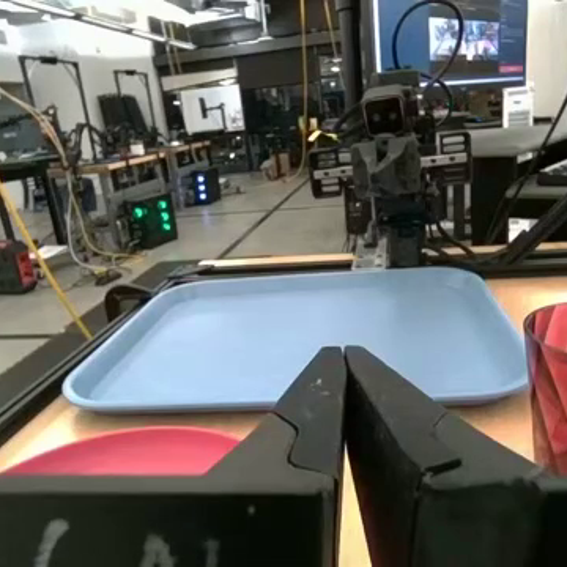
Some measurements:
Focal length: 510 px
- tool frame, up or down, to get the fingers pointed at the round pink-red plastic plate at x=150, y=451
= down
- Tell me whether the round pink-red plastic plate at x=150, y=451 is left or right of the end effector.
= left
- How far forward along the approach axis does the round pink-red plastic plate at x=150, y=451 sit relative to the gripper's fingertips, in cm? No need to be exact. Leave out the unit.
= 22
